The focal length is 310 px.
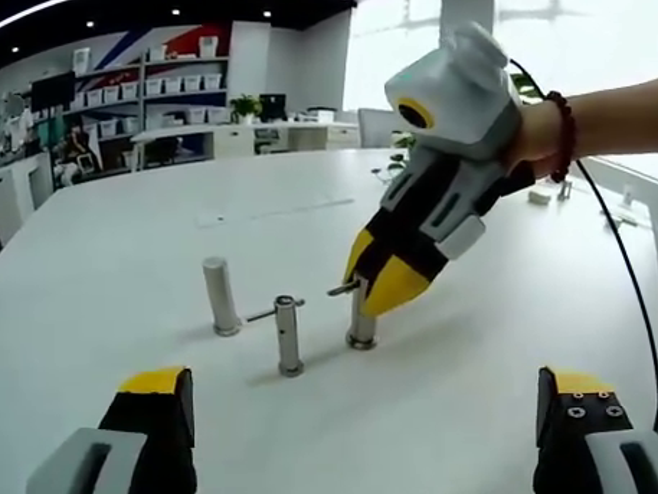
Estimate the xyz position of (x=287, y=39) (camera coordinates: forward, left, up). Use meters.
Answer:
(4.937, 0.914, 4.020)

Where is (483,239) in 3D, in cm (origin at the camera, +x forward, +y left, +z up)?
(44.4, -24.5, 1.1)

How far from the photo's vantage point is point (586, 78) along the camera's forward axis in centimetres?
141.3

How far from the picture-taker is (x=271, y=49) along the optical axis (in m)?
4.87

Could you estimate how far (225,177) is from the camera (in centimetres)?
74.7

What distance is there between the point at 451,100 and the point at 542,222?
56.9 centimetres

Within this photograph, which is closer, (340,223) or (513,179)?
(513,179)

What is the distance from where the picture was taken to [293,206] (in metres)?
0.55

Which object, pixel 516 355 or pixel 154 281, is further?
pixel 154 281

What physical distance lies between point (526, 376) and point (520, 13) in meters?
3.00

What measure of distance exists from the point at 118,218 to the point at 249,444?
1.676ft

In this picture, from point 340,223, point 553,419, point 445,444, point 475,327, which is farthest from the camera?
point 340,223

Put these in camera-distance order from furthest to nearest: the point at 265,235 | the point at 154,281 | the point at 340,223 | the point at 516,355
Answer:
the point at 340,223, the point at 265,235, the point at 154,281, the point at 516,355

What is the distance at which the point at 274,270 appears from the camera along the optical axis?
1.141 feet

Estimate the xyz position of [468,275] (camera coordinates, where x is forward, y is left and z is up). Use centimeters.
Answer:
(34.3, -16.9, -3.6)

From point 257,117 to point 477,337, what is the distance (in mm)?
3634

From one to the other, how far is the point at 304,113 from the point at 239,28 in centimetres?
256.8

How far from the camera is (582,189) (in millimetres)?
1024

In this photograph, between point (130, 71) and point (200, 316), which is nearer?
point (200, 316)

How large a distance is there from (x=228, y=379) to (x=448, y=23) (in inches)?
134.09

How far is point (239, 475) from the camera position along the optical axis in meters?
0.13

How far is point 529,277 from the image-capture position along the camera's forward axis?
0.34 meters

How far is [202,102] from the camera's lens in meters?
4.44
